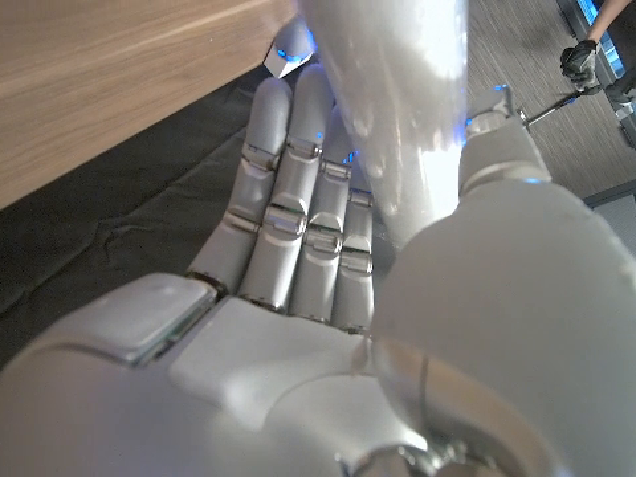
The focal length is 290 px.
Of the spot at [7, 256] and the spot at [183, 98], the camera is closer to the spot at [7, 256].
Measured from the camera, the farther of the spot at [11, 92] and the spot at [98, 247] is the spot at [98, 247].
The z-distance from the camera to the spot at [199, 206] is 20.4 in.
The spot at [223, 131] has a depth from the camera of 23.2 in.
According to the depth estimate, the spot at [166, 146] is 20.6 in from the camera.
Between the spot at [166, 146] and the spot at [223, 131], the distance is 4.3 in.
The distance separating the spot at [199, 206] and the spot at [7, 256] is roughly 9.1 in.
